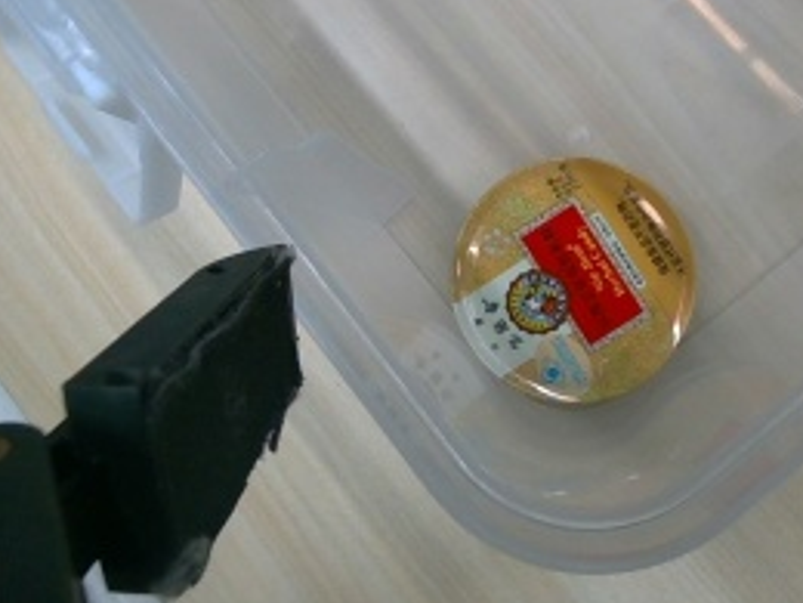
[request] Determine the physical width of the round herbal candy tin at <572, 273>. Tell me briefly.
[reply] Looks like 6.6 cm.
[request] Work out how far the round herbal candy tin at <572, 273> is from the camera's viewpoint. Tell me briefly.
[reply] Estimated at 18.5 cm.
